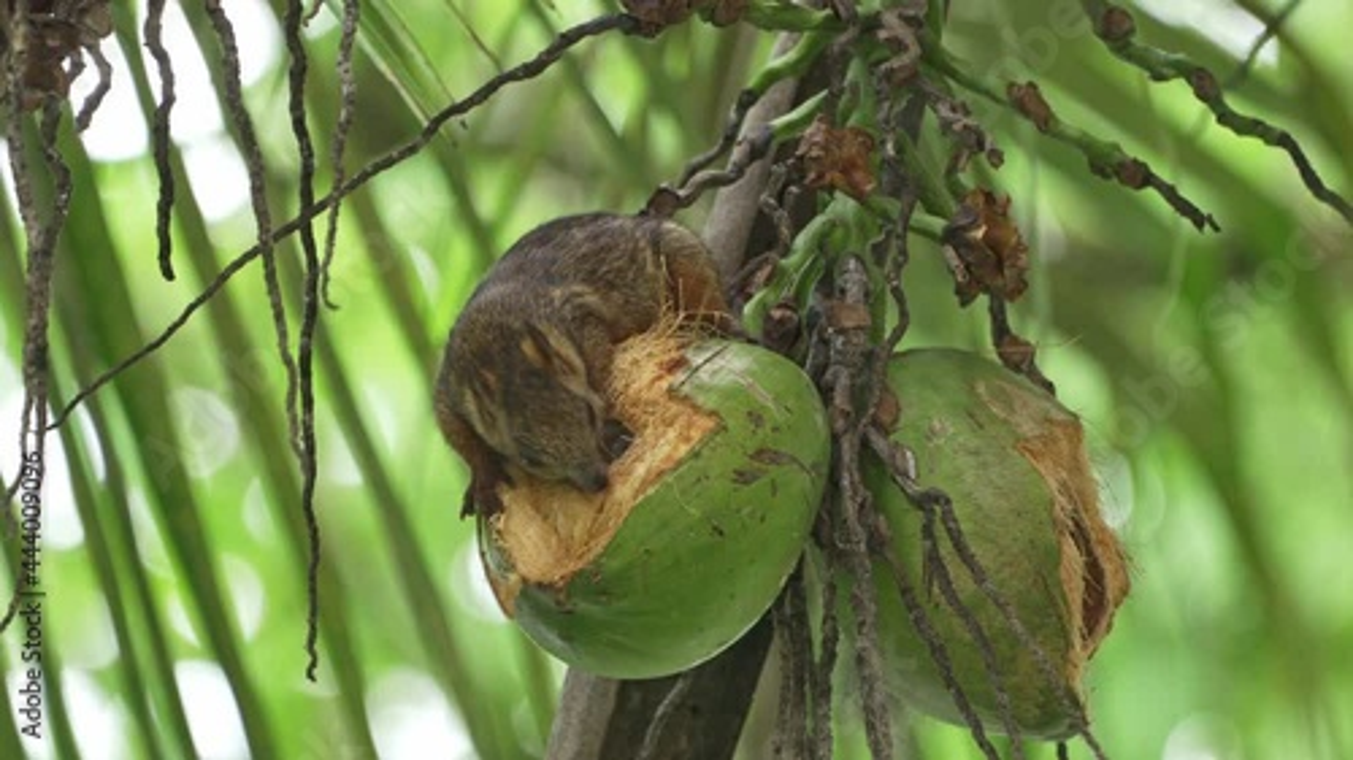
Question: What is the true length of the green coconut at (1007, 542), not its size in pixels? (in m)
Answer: 0.200m.

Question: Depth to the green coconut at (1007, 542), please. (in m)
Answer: Maybe 1.703m.

